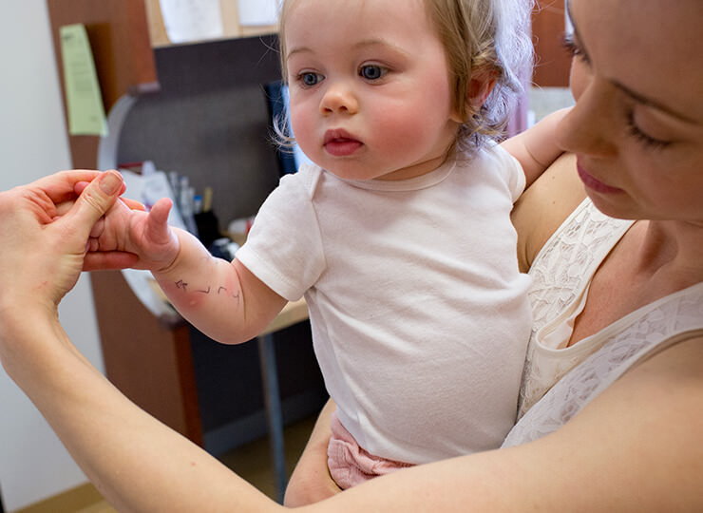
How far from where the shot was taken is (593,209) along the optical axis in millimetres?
1003

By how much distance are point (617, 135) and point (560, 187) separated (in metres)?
0.44

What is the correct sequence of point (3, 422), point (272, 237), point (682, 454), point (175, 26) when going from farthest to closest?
point (3, 422) → point (175, 26) → point (272, 237) → point (682, 454)

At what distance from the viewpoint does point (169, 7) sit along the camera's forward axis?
2.04 m

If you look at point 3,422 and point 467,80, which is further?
point 3,422

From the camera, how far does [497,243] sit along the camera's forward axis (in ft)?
3.21

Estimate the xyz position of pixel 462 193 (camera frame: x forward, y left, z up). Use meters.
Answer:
(0.98, -0.15, 0.09)

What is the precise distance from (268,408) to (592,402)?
6.11 ft

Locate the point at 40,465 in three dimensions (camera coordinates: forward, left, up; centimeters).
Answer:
(268, 116, -78)

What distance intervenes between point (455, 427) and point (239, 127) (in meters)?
2.21

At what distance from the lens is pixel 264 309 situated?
0.97 m

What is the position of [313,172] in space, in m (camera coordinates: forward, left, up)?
(0.97, 0.05, 0.11)

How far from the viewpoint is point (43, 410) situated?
2.36 feet

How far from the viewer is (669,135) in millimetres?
607

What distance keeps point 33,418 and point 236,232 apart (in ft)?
3.29

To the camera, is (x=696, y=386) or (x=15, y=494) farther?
(x=15, y=494)

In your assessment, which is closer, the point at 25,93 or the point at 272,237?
the point at 272,237

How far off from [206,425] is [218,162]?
1.14 m

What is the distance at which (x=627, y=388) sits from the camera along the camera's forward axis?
67 centimetres

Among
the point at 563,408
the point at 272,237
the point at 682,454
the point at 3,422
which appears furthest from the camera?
the point at 3,422

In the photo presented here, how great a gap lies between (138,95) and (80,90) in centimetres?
41

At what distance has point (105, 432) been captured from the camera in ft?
2.22

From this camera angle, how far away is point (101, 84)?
2172mm
